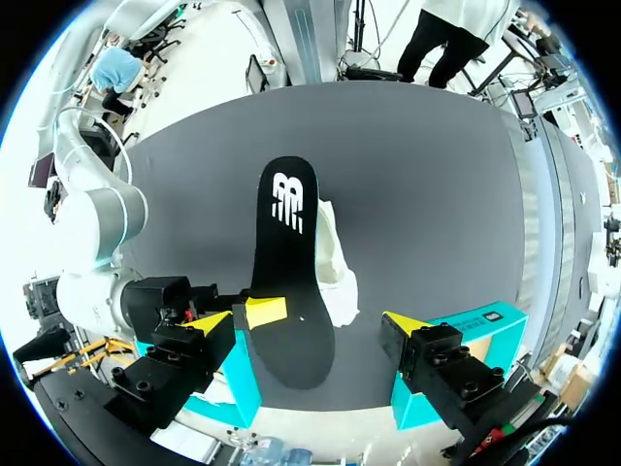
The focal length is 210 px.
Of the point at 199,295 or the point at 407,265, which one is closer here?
the point at 199,295

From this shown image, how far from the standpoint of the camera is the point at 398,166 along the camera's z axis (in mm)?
435

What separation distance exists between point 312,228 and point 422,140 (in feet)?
1.443

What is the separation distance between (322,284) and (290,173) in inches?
7.03

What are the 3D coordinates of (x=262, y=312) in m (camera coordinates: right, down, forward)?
(-0.043, 0.068, 0.176)

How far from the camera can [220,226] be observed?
0.494 meters

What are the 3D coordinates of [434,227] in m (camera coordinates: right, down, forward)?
(0.303, -0.025, 0.431)

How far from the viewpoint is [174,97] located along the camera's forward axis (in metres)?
1.352

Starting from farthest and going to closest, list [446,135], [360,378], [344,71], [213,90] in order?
[213,90] > [344,71] > [360,378] > [446,135]

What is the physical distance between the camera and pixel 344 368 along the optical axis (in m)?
0.473

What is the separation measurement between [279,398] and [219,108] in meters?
0.917

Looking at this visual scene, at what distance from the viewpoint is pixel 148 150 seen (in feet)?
1.718

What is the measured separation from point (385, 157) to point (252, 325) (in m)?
0.446

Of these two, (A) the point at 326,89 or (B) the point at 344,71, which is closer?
(A) the point at 326,89

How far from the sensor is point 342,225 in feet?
1.501

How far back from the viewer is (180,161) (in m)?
0.505

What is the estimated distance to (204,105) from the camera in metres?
1.309

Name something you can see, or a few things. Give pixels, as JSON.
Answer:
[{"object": "shoe", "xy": [337, 277]}]
